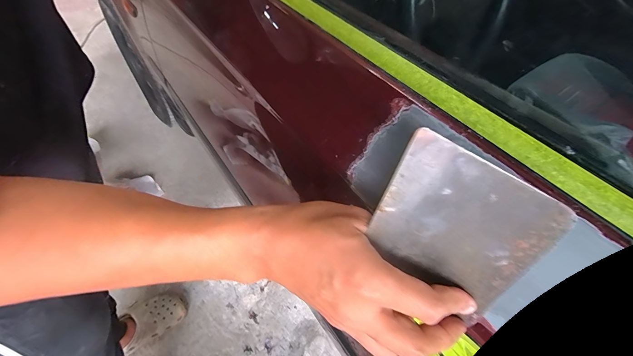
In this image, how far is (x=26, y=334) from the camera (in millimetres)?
373

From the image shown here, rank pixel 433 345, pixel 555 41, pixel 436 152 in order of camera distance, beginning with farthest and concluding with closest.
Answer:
pixel 555 41 > pixel 433 345 > pixel 436 152

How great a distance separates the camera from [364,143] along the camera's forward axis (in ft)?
0.829

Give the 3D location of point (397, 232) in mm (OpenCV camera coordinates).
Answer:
(52, 35, 186)

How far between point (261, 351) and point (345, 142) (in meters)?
0.835

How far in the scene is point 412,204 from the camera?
0.568ft

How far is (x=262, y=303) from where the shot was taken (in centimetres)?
95.2

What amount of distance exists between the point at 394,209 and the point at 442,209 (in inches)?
1.06

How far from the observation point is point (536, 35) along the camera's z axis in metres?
1.384

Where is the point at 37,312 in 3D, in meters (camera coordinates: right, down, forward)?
(-0.364, 0.175, 0.379)

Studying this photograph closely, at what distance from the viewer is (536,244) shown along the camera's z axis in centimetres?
16.4

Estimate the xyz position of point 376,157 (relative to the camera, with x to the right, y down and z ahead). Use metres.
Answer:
(0.051, -0.018, 0.248)

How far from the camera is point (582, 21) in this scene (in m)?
1.188

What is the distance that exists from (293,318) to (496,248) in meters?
0.881

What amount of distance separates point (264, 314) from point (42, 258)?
0.841 metres

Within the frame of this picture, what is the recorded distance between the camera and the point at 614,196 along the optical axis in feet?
0.542

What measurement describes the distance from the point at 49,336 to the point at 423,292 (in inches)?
19.98

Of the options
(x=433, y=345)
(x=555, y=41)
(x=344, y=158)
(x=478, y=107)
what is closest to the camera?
(x=433, y=345)

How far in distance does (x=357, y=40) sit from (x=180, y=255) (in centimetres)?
23.2

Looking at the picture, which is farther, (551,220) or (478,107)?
(478,107)

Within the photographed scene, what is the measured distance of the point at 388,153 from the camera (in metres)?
0.242

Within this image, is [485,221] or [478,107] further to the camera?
[478,107]

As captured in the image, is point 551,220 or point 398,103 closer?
point 551,220
